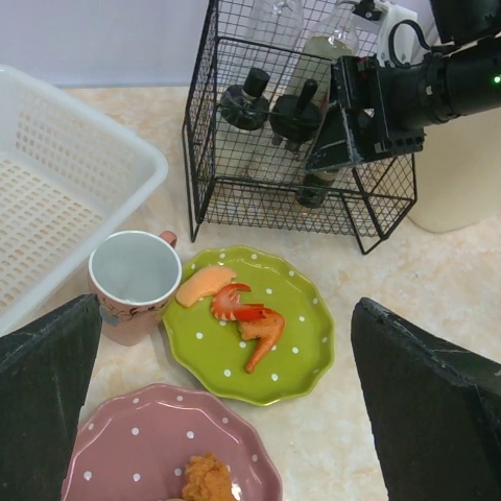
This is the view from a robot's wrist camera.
> The mug should sit in the middle of the final image. Adding canvas is not allowed, only trimming: which side, left or right?
right
> Stitching this image onto the right end of a panorama, would the mug sit nearer the stitch line than the far edge?
yes
> If the hand sits mid-frame, which side of it, right or left, has more room to spare because of the pink plate seen at (160,425)?
right
> Moving sideways, through which edge could the pink plate seen at (160,425) leave the frame after the shorter trip: left or right?
left
